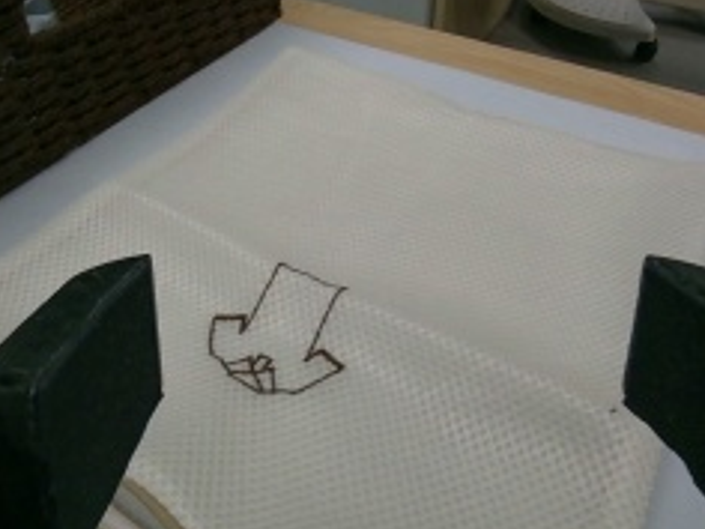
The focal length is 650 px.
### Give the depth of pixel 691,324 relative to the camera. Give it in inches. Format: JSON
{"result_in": 3.4}

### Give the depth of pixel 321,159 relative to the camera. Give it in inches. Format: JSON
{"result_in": 14.2}

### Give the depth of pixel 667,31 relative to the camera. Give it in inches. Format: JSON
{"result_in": 70.6}

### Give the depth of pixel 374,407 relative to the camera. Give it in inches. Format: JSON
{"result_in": 9.6}

